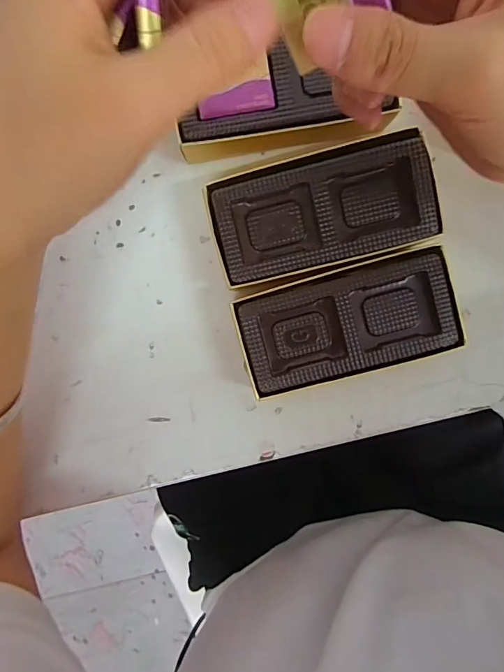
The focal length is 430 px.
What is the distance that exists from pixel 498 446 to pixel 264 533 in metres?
0.25

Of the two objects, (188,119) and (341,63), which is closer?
(341,63)

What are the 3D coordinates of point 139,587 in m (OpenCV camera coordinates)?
(-0.266, 0.597, 1.026)

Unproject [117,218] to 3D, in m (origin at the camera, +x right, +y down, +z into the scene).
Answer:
(-0.079, -0.069, 0.253)

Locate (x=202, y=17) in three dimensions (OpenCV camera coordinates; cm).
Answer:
(-1.3, -8.7, 11.8)

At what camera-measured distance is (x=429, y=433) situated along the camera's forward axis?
39.6cm

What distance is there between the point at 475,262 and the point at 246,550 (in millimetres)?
334

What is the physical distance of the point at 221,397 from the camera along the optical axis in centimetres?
26.2

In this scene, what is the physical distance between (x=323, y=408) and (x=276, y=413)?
0.095 feet

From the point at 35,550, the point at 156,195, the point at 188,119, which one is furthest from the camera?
the point at 35,550

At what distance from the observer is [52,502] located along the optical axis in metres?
0.27

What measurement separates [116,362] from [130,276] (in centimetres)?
5.2

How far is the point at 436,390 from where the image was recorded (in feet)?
0.85

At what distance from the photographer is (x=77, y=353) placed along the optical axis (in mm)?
261

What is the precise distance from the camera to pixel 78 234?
25.4cm

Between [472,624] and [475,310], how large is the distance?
0.17m

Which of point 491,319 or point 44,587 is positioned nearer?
point 491,319

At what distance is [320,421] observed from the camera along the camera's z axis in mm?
262

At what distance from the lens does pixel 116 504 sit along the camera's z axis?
1026mm

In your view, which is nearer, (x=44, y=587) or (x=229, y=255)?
(x=229, y=255)

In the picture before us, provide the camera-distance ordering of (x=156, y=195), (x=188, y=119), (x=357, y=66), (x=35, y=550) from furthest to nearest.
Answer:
(x=35, y=550) → (x=156, y=195) → (x=188, y=119) → (x=357, y=66)

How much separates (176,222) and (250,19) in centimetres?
13.9

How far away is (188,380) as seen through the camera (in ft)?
0.86
